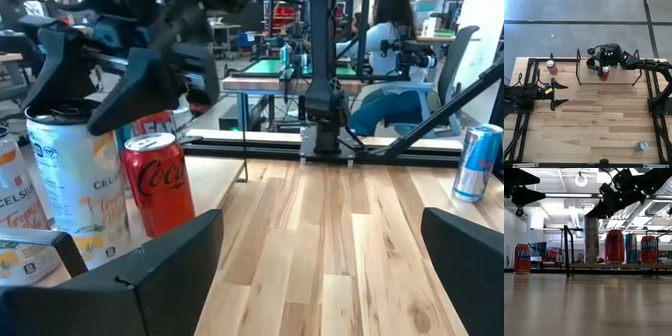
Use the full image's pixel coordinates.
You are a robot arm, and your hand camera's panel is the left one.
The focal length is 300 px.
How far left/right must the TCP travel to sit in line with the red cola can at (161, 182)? About 16.4 cm to the left.
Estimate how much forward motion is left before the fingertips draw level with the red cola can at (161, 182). 21.8 cm ahead.
